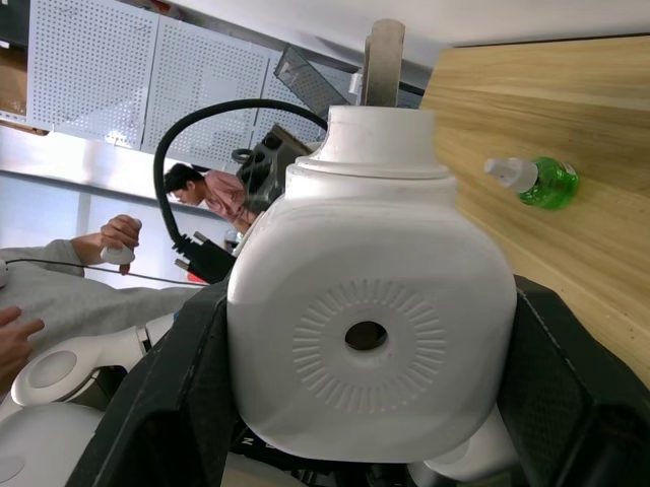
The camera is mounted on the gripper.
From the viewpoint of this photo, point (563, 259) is 34.8 cm away.
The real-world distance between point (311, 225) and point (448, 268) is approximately 2.6 cm.
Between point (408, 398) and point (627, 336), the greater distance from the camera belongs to point (627, 336).
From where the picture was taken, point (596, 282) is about 31.5 cm away.
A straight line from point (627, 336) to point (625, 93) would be 19.8 cm long.
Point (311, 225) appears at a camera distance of 7.0 cm.
